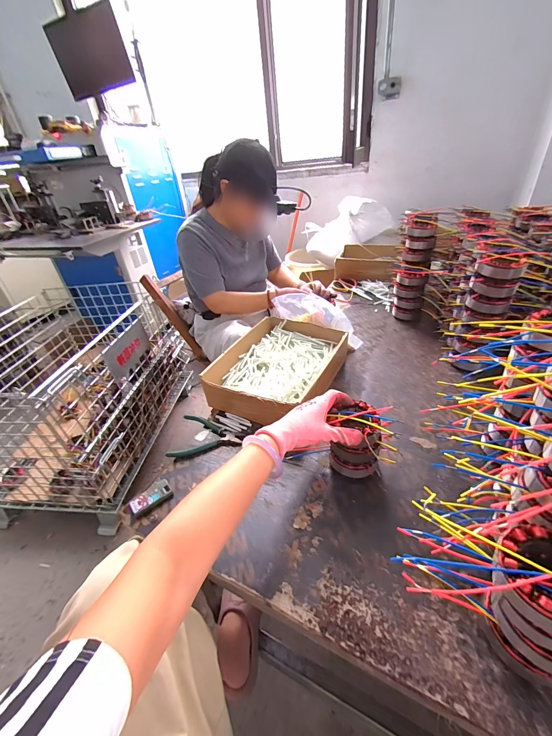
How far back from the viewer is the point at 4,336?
1.28 metres

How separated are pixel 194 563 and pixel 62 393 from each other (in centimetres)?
74.1

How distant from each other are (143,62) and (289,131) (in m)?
0.89

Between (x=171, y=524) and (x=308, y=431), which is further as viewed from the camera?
(x=308, y=431)

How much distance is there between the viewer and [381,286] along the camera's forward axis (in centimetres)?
115.3

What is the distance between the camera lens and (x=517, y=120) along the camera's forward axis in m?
1.36

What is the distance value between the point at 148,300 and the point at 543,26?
1.84 metres

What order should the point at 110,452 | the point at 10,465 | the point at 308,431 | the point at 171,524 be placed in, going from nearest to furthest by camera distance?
the point at 171,524
the point at 308,431
the point at 110,452
the point at 10,465

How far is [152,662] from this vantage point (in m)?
0.24

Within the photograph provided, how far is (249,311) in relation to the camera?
3.663 ft

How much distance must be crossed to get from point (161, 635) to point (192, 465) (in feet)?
1.14

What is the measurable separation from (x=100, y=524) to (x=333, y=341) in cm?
101.2

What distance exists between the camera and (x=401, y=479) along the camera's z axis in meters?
0.54

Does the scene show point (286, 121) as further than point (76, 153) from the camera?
Yes

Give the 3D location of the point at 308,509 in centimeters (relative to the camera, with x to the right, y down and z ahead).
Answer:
(5.3, 23.0, 49.9)

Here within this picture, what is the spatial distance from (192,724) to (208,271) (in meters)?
1.02

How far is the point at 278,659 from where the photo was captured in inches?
25.88

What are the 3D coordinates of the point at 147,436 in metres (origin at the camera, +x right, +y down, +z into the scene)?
(-0.512, 0.271, 1.222)

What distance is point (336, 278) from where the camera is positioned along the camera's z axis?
1.24 m

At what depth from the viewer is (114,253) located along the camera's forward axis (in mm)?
1652

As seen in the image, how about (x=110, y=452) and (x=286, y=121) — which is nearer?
(x=110, y=452)

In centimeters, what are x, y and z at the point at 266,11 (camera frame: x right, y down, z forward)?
(-5.0, -180.8, 156.1)

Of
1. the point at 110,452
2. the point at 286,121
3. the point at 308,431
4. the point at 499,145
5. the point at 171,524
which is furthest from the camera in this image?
the point at 286,121
